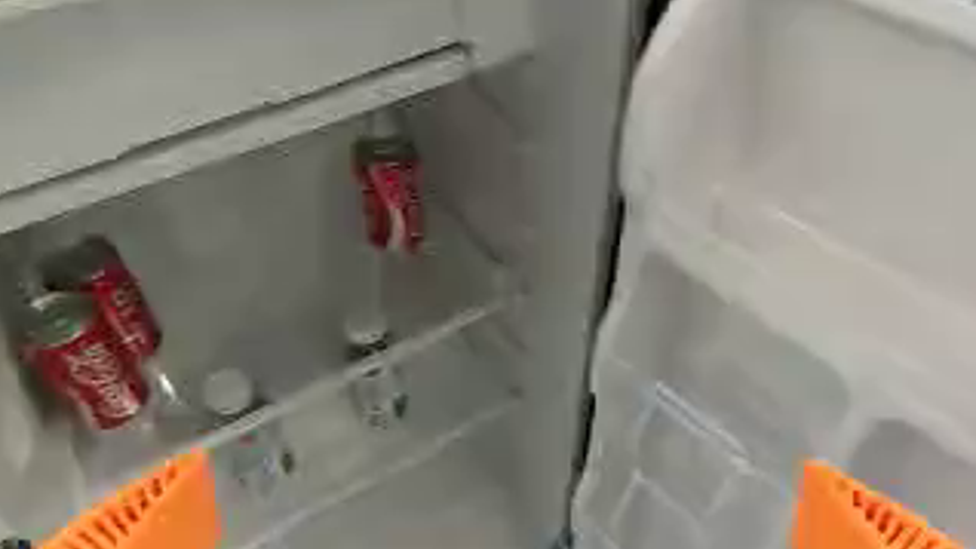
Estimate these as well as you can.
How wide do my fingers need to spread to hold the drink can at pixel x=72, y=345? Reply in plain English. A grasp on the drink can at pixel x=72, y=345 requires a jaw opening of about 59 millimeters.
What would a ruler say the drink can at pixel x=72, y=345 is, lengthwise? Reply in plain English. Taking its longest dimension, the drink can at pixel x=72, y=345 measures about 112 millimeters.
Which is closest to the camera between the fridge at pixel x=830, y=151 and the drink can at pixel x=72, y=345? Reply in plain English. Comparing how far the fridge at pixel x=830, y=151 and the drink can at pixel x=72, y=345 are from the camera, the nearer is the fridge.
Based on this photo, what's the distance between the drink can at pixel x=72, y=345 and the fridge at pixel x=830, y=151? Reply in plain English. Straight-line distance, the drink can at pixel x=72, y=345 to the fridge at pixel x=830, y=151: 494 millimeters.
